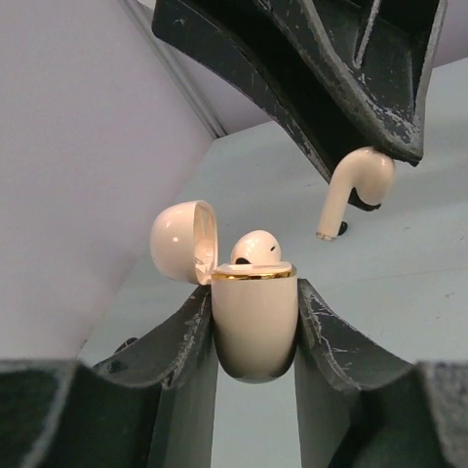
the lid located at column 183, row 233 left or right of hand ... Left.
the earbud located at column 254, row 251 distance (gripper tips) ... 3 cm.
